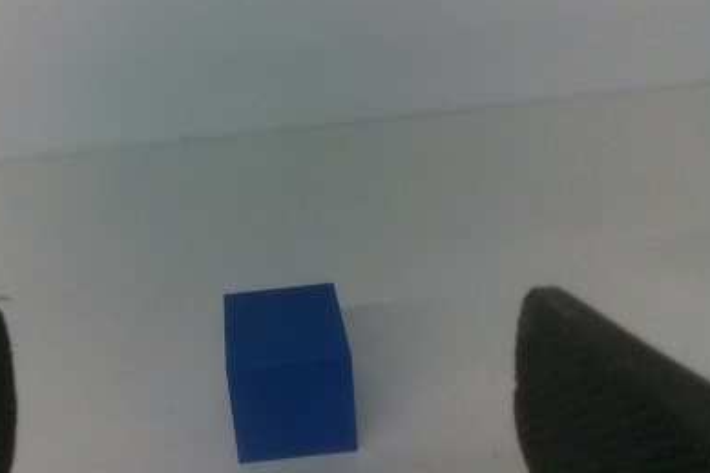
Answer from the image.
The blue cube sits 21.1 cm from the gripper's fingertips.
